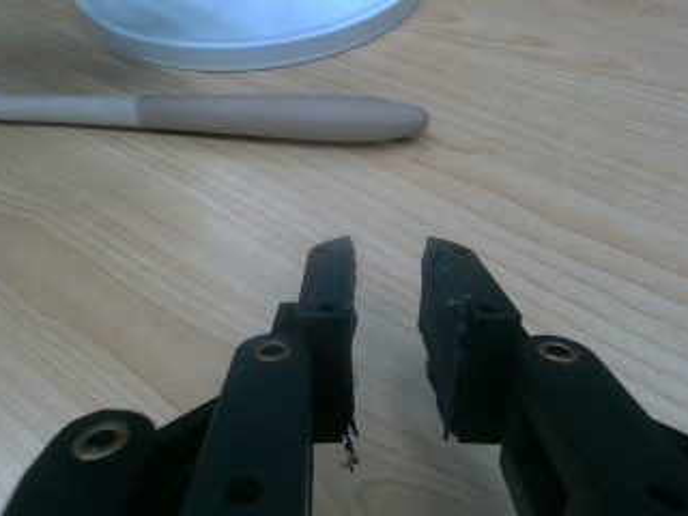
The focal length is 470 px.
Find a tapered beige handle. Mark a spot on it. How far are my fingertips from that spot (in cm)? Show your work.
Where the fingertips would meet: at (378, 284), depth: about 11.2 cm
Tapered beige handle: at (302, 117), depth: about 18.4 cm
Forward = object depth - fingertip depth = 18.4 - 11.2 = 7.2 cm
Right of the fingertips: about -2.4 cm
Down from the fingertips: about -6.2 cm
Distance = sqrt(forward^2 + right^2 + down^2) = sqrt(7.2^2 + (-2.4)^2 + (-6.2)^2) = 9.8 cm
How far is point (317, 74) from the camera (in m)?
0.224
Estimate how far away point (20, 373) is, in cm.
14.0
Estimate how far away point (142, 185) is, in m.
0.184
